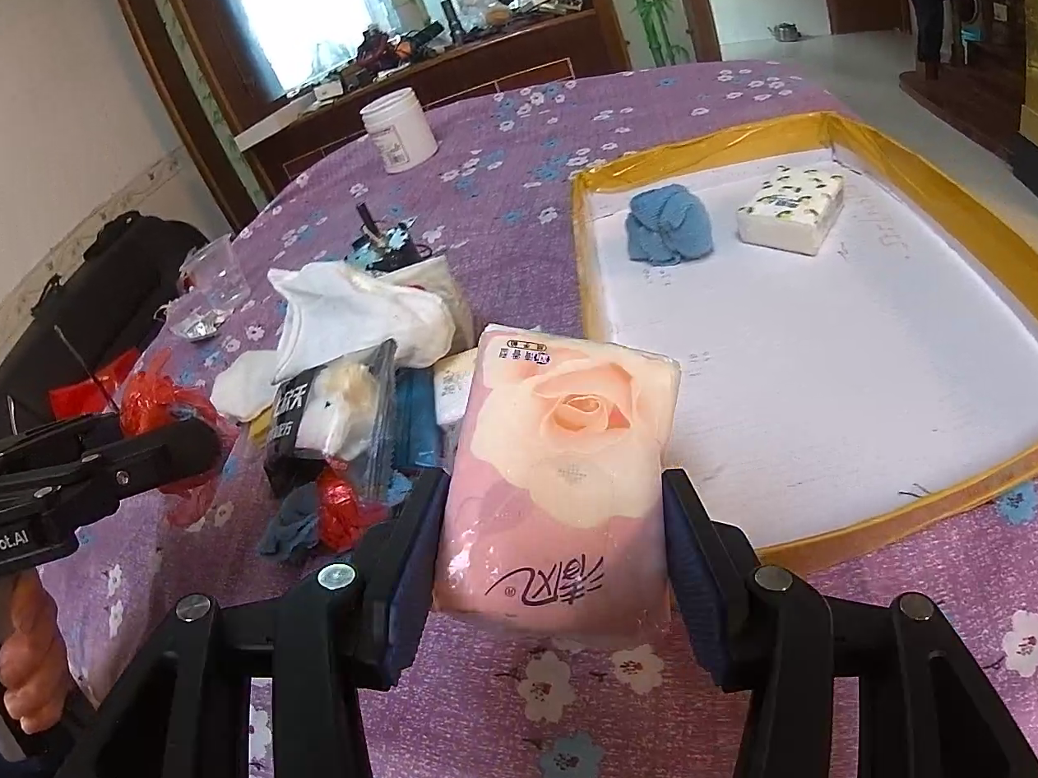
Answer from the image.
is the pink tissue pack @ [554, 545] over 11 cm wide No
